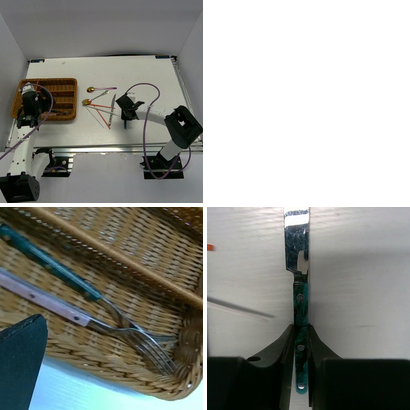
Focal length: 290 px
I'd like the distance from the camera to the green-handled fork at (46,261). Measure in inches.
11.2 inches

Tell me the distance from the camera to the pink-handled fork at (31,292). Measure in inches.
11.0 inches

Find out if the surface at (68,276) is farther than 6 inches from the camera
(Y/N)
Y

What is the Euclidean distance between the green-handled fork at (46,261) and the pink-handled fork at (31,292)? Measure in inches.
1.3 inches

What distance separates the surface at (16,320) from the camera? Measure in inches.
9.6 inches

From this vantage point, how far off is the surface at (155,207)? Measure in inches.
12.5 inches

